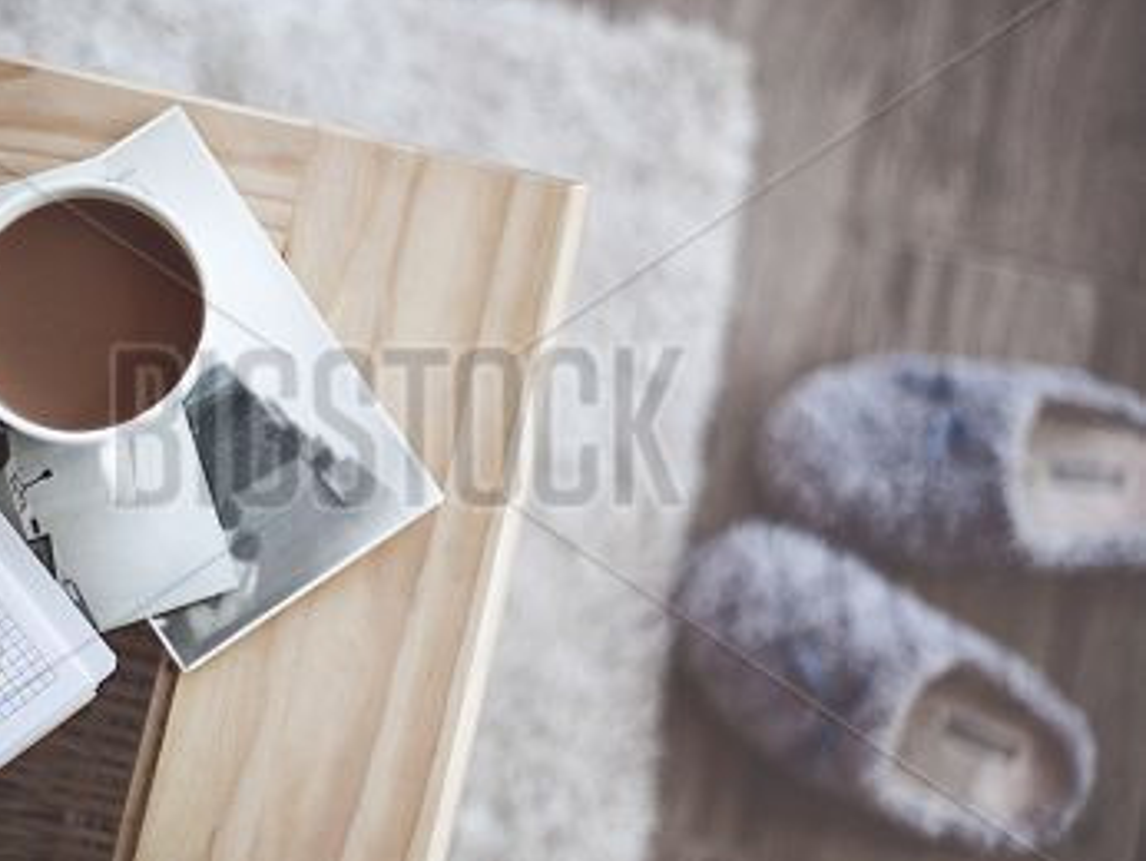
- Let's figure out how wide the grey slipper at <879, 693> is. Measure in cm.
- The grey slipper at <879, 693>: about 10.2 centimetres.
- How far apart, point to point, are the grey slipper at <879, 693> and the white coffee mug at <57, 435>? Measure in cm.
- The distance is about 47.8 centimetres.
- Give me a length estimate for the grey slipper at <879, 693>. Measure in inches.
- 8.8 inches, roughly.
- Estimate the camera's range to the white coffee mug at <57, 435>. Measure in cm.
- About 69.0 centimetres.
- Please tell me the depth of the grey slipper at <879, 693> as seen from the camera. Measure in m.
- About 1.001 metres from the camera.
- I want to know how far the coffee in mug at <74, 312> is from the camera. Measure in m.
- That's 0.700 metres.
